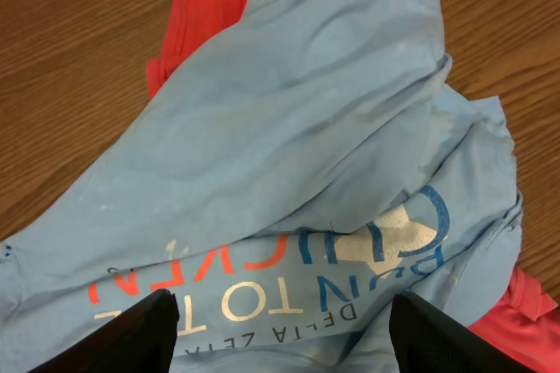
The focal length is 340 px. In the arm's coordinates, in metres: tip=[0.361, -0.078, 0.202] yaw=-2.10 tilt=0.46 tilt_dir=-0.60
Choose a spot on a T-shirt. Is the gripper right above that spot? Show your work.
T-shirt: at (301, 192)
Where the gripper would land: (276, 233)
Gap right in the image ≈ 0.019 m
Gap up in the image ≈ 0.034 m
Image right, in the arm's axes = (cos(yaw), sin(yaw)) = (cos(-2.10), sin(-2.10)) = (-0.505, -0.863)
Image up, in the arm's axes = (-sin(yaw), cos(yaw)) = (0.863, -0.505)
Move = gap right × image right + gap up × image up = 0.019 × (-0.505, -0.863) + 0.034 × (0.863, -0.505) = (0.020, -0.034) m
New position = tip + move = (0.361, -0.078) + (0.020, -0.034) = (0.381, -0.112) m
Length of the move = √(0.020² + (-0.034)²) = 0.039 m
Lined up (within 0.02 m)? 0.039 ≥ 0.02, so no
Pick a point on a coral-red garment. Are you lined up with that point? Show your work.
Coral-red garment: at (557, 341)
Where the gripper would land: (276, 233)
Gap right in the image ≈ 0.237 m
Gap up in the image ≈ -0.090 m
Image right, in the arm's axes = (cos(yaw), sin(yaw)) = (cos(-2.10), sin(-2.10)) = (-0.505, -0.863)
Image up, in the arm's axes = (-sin(yaw), cos(yaw)) = (0.863, -0.505)
Move = gap right × image right + gap up × image up = 0.237 × (-0.505, -0.863) + (-0.090) × (0.863, -0.505) = (-0.197, -0.159) m
New position = tip + move = (0.361, -0.078) + (-0.197, -0.159) = (0.164, -0.237) m
Length of the move = √((-0.197)² + (-0.159)²) = 0.253 m
Lined up (within 0.02 m)? 0.253 ≥ 0.02, so no
